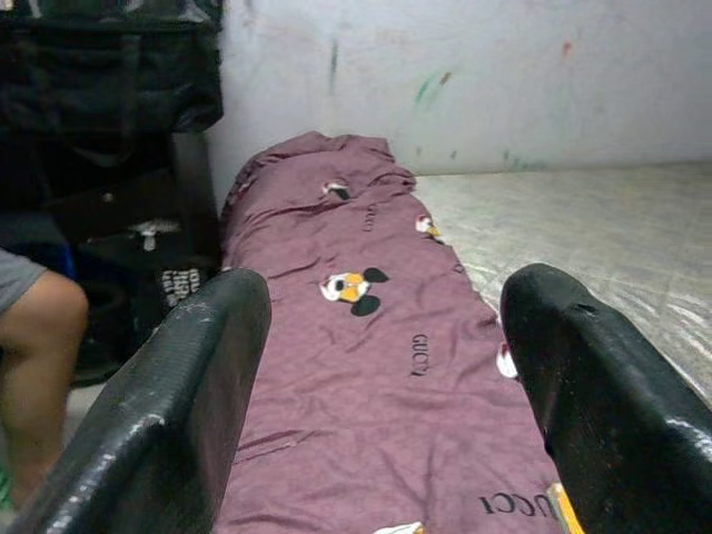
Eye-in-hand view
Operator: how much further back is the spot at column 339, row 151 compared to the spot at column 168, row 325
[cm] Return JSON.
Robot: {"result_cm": 127.0}
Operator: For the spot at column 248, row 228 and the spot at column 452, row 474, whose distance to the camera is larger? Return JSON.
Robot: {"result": "spot at column 248, row 228"}
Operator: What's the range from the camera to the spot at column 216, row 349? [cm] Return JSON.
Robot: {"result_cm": 6.8}
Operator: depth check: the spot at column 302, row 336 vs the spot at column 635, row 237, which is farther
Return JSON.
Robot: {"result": "spot at column 635, row 237"}
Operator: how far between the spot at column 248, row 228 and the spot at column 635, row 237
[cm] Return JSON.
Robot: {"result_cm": 91.9}
